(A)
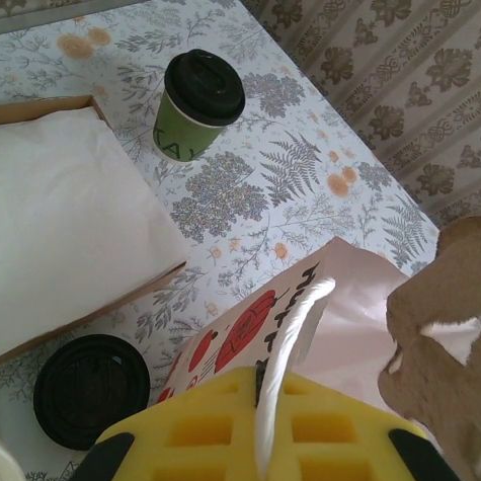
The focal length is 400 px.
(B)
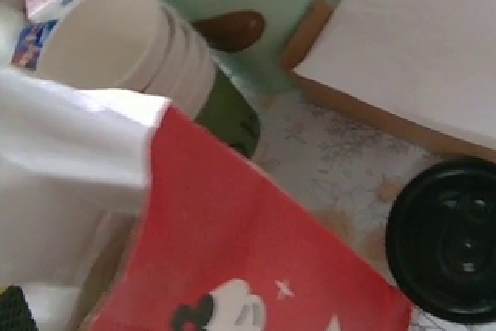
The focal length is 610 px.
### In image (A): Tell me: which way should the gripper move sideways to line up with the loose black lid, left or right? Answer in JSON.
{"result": "left"}

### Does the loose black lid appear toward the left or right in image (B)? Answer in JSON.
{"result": "right"}

